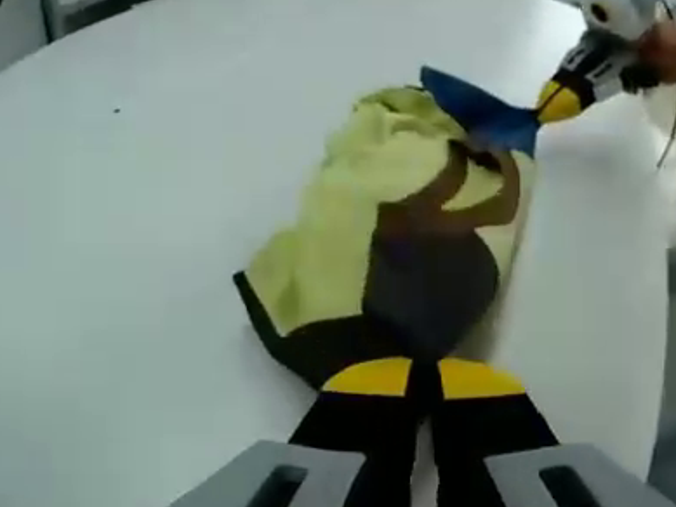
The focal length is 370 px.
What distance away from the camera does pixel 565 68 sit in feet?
0.966

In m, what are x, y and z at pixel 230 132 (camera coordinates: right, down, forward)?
(-0.110, -0.112, 0.338)

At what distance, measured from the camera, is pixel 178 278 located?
9.21 inches

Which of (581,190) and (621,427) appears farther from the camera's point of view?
(581,190)

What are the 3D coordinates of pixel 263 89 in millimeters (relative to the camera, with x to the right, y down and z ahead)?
(-95, -186, 399)

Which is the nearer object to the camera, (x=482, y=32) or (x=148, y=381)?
(x=148, y=381)

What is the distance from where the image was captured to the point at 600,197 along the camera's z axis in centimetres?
29.5

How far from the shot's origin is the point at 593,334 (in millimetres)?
204

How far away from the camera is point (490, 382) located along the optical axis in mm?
90

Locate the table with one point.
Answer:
(84, 245)

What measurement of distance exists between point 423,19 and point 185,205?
0.654 m

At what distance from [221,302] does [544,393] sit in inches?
7.94

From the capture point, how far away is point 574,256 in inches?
9.81

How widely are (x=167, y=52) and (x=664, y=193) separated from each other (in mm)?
737

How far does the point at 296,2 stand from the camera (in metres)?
0.699

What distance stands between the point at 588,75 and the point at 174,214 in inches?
15.75

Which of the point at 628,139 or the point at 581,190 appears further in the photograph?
the point at 628,139

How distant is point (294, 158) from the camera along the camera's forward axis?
0.317 metres
